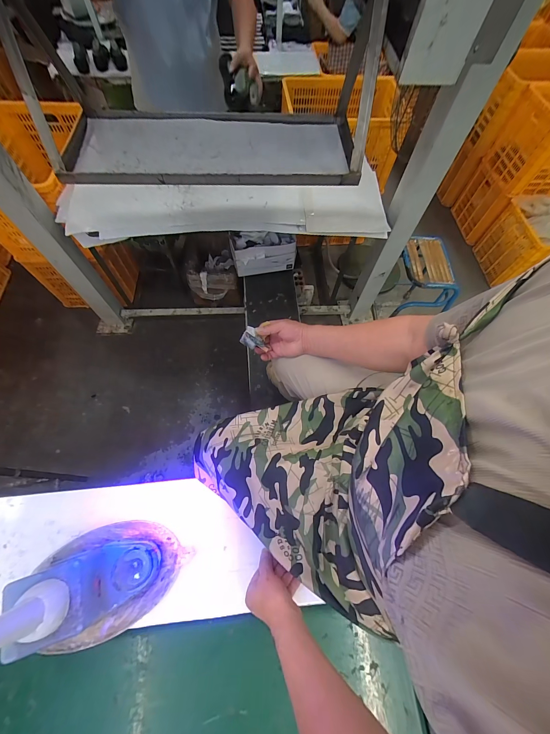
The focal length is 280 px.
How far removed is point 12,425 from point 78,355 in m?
0.477

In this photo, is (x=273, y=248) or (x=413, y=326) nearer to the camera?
(x=413, y=326)

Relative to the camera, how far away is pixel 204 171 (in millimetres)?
741

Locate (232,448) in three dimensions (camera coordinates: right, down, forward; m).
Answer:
(-0.084, 0.162, 0.556)

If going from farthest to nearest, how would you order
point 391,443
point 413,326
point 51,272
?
1. point 51,272
2. point 413,326
3. point 391,443

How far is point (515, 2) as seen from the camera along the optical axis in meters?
0.483

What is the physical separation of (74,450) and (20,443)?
24.4 centimetres

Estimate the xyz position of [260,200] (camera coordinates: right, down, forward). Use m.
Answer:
(-0.058, -0.654, 1.099)

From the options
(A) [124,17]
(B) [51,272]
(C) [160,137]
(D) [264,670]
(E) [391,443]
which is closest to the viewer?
(E) [391,443]

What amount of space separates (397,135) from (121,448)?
79.45 inches

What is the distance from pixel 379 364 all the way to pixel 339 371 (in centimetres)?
13.3

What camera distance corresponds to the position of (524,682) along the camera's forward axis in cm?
13.1

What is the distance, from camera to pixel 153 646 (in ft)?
1.773

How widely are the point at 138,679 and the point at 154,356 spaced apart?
1.400 meters

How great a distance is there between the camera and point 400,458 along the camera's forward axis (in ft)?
0.915

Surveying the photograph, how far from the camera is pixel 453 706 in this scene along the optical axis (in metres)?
0.160

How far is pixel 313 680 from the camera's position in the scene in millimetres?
355

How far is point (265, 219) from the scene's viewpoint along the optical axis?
1091 millimetres

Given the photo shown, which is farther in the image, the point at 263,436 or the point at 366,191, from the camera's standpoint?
the point at 366,191

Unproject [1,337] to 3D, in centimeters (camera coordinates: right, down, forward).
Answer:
(-171.6, -18.7, 175.5)

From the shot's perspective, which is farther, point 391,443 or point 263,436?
point 263,436

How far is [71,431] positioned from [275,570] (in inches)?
55.24

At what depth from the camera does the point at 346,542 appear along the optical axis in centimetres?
40.6
